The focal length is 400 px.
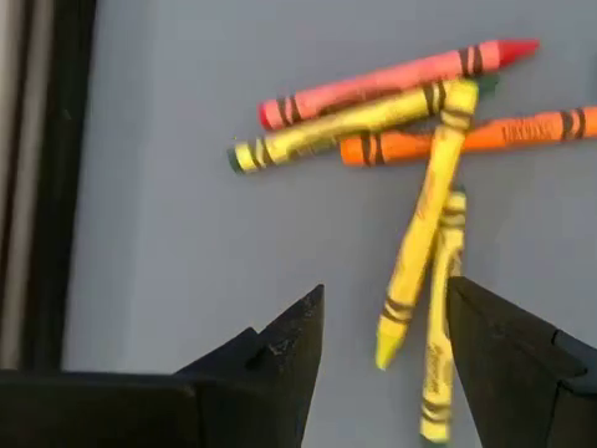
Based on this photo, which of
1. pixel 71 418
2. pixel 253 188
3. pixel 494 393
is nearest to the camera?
pixel 71 418

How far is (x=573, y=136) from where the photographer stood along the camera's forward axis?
0.113 meters

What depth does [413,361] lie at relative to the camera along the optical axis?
0.128 metres

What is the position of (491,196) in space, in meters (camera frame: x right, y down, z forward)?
(0.062, -0.009, 0.123)

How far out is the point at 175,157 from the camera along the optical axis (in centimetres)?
15.6

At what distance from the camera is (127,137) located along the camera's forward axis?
16.2cm

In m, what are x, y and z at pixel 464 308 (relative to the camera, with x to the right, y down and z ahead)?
(0.036, 0.018, 0.085)

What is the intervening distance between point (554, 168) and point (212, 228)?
11.7 centimetres

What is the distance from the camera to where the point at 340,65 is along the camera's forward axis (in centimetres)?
13.9

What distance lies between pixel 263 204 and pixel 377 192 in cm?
4.1

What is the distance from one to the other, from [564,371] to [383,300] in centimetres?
7.8

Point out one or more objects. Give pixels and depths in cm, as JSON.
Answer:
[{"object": "yellow crayon", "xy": [417, 237], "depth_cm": 12.1}]

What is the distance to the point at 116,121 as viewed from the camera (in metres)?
0.164

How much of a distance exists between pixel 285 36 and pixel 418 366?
0.123m

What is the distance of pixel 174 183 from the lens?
0.511 feet

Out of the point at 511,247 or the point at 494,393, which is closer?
the point at 494,393

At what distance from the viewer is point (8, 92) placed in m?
0.157
